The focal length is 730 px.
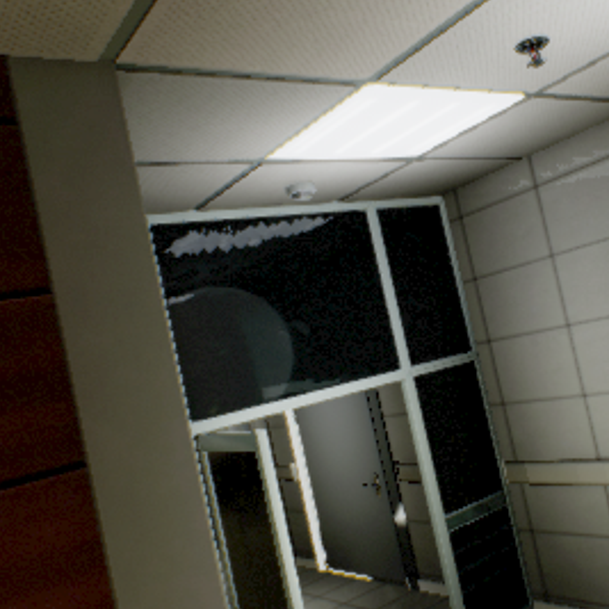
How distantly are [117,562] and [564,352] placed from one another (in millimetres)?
3429

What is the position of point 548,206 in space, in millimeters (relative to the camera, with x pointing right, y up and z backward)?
(1662, 668, -4693)

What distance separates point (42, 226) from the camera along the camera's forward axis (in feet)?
7.51

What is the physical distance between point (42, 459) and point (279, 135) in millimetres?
1826

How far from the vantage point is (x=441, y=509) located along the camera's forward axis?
5120 mm

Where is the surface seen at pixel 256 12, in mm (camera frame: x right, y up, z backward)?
(-119, 871, -2245)

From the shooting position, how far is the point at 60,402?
2.26 metres

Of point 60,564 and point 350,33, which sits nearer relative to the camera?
point 60,564

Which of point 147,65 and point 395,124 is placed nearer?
point 147,65

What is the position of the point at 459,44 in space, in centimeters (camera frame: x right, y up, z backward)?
(60, 99, -269)

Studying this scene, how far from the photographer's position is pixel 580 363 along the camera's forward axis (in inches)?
183

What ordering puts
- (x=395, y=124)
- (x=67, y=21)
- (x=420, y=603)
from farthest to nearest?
1. (x=420, y=603)
2. (x=395, y=124)
3. (x=67, y=21)

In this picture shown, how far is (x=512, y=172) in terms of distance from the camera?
16.2ft

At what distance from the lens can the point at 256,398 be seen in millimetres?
4675

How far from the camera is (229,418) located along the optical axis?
455 cm

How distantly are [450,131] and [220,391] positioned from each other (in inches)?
80.8

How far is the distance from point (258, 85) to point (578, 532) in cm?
381

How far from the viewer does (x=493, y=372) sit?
5.40 m

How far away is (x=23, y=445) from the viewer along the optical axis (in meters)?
2.20

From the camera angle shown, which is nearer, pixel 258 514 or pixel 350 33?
pixel 350 33

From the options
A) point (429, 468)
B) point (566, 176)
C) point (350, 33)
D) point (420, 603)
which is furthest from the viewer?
point (420, 603)

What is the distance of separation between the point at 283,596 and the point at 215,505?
2.93ft

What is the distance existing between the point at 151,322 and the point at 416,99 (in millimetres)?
1608
